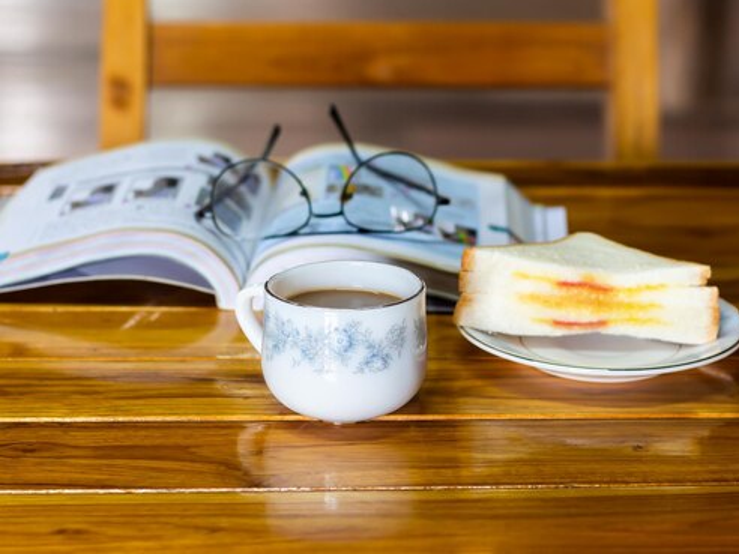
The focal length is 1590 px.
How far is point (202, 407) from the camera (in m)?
0.737
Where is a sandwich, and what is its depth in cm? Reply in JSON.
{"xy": [586, 290], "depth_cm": 78.5}
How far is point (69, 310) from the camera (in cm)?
85.9
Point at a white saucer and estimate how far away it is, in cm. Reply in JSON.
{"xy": [612, 352], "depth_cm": 79.1}
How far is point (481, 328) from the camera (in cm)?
78.5
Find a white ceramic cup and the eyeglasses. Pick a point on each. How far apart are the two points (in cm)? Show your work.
White ceramic cup: at (340, 341), depth ≈ 70.8 cm
Eyeglasses: at (361, 195), depth ≈ 94.4 cm
Gap across the image ≈ 7.5 cm
Depth gap = 94.4 − 70.8 = 23.6 cm
Distance = √(gap across the image² + depth gap²) = √(7.5² + 23.6²) = 24.8 cm
